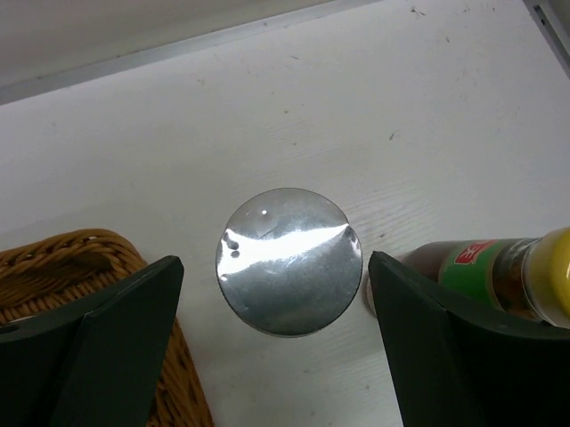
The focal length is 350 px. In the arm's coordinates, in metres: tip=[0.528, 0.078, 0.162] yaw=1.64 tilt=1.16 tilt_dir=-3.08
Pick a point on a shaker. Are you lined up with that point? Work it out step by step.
Shaker: at (289, 260)
Where the gripper would land if lowered straight down: (274, 262)
Gap right in the image ≈ 0.007 m
Gap up in the image ≈ -0.001 m
Image right, in the arm's axes = (cos(yaw), sin(yaw)) = (cos(1.64), sin(1.64)) = (-0.069, 0.998)
Image up, in the arm's axes = (-sin(yaw), cos(yaw)) = (-0.998, -0.069)
Move = gap right × image right + gap up × image up = 0.007 × (-0.069, 0.998) + (-0.001) × (-0.998, -0.069) = (0.001, 0.007) m
Goal = tip + move = (0.528, 0.078) + (0.001, 0.007) = (0.529, 0.085) m
Length of the move = √(0.001² + 0.007²) = 0.007 m
Lined up (within 0.02 m)? 0.007 < 0.02, so yes
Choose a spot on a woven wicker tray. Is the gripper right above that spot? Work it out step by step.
Woven wicker tray: at (71, 258)
Where the gripper would land if lowered straight down: (274, 262)
Gap right in the image ≈ -0.135 m
Gap up in the image ≈ 0.016 m
Image right, in the arm's axes = (cos(yaw), sin(yaw)) = (cos(1.64), sin(1.64)) = (-0.069, 0.998)
Image up, in the arm's axes = (-sin(yaw), cos(yaw)) = (-0.998, -0.069)
Move = gap right × image right + gap up × image up = -0.135 × (-0.069, 0.998) + 0.016 × (-0.998, -0.069) = (-0.007, -0.136) m
Goal = tip + move = (0.528, 0.078) + (-0.007, -0.136) = (0.521, -0.058) m
Length of the move = √((-0.007)² + (-0.136)²) = 0.136 m
Lined up (within 0.02 m)? 0.136 ≥ 0.02, so no
